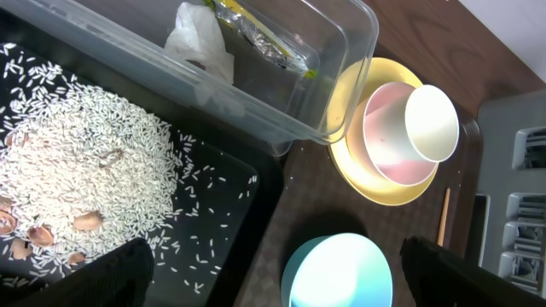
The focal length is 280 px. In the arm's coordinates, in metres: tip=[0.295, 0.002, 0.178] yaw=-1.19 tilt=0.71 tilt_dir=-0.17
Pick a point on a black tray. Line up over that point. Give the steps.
Black tray: pixel (249, 162)
Where the gripper would land: (193, 212)
Error right in the picture ≈ 0.053 m
Error up in the picture ≈ 0.050 m
Picture right, in the arm's axes = (cos(yaw), sin(yaw)) = (cos(-1.19), sin(-1.19)) = (0.372, -0.928)
Picture up, in the arm's axes = (-sin(yaw), cos(yaw)) = (0.928, 0.372)
Move = error right * picture right + error up * picture up = 0.053 * (0.372, -0.928) + 0.050 * (0.928, 0.372) = (0.066, -0.031) m
Target = tip + move = (0.295, 0.002) + (0.066, -0.031) = (0.361, -0.029) m
Length of the move = sqrt(0.066^2 + (-0.031)^2) = 0.073 m
Lined up before moving (within 0.02 m)? 0.073 >= 0.02, so no
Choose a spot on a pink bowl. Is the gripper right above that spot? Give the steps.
Pink bowl: pixel (406, 173)
Where the gripper would land: (193, 212)
Error right in the picture ≈ 0.216 m
Error up in the picture ≈ 0.042 m
Picture right, in the arm's axes = (cos(yaw), sin(yaw)) = (cos(-1.19), sin(-1.19)) = (0.372, -0.928)
Picture up, in the arm's axes = (-sin(yaw), cos(yaw)) = (0.928, 0.372)
Move = error right * picture right + error up * picture up = 0.216 * (0.372, -0.928) + 0.042 * (0.928, 0.372) = (0.119, -0.185) m
Target = tip + move = (0.295, 0.002) + (0.119, -0.185) = (0.414, -0.183) m
Length of the move = sqrt(0.119^2 + (-0.185)^2) = 0.220 m
Lined up (within 0.02 m)? 0.220 >= 0.02, so no
